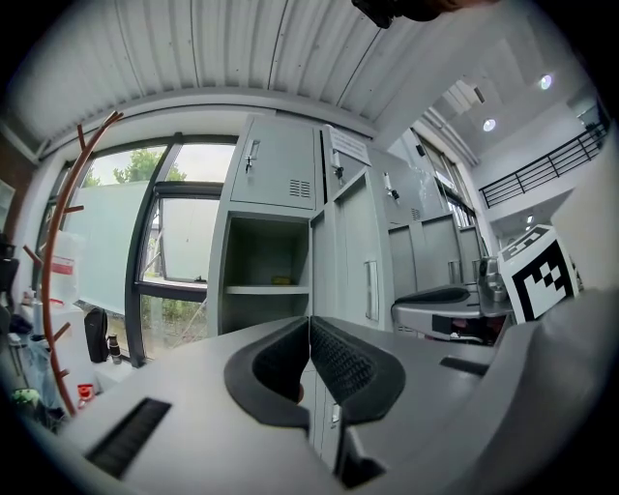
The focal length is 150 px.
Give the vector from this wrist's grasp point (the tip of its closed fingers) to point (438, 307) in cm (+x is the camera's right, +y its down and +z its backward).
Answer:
(12.4, 1.1, -0.3)

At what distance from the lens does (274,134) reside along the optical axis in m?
0.487

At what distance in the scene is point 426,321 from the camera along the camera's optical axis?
11.5cm

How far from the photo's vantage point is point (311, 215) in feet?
1.477

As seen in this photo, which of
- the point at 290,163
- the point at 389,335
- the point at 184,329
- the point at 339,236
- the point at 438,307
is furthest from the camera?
the point at 184,329

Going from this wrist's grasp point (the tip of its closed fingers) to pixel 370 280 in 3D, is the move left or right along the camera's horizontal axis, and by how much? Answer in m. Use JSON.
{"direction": "right", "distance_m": 0.084}

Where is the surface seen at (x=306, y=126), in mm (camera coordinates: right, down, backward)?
(-11, -529, -548)

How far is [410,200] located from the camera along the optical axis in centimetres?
63.9

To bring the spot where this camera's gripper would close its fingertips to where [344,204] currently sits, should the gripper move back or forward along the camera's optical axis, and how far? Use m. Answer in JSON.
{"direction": "forward", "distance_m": 0.176}

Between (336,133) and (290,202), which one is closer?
(290,202)

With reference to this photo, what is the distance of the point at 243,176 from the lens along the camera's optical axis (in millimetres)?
415

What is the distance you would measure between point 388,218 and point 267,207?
1.537 ft

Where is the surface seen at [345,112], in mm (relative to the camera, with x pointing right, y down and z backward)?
(411, -1469, -1272)

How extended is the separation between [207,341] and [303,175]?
509 millimetres

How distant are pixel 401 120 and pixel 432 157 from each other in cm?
344.7

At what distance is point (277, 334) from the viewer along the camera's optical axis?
7.8 centimetres

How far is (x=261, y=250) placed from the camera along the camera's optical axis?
2.451 feet

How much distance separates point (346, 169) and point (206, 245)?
1.245 m

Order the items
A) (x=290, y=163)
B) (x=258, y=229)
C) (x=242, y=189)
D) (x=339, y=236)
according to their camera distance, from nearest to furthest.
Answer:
1. (x=339, y=236)
2. (x=242, y=189)
3. (x=290, y=163)
4. (x=258, y=229)

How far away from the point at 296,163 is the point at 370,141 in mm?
1550

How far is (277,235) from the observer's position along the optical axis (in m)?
0.640

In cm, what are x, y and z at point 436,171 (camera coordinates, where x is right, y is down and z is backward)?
(321.5, -184.5, -275.7)

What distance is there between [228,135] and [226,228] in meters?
1.574

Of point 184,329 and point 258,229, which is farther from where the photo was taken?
point 184,329

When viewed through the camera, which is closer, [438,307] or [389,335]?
[389,335]

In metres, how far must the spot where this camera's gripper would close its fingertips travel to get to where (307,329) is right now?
0.016

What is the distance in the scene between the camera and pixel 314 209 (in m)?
0.460
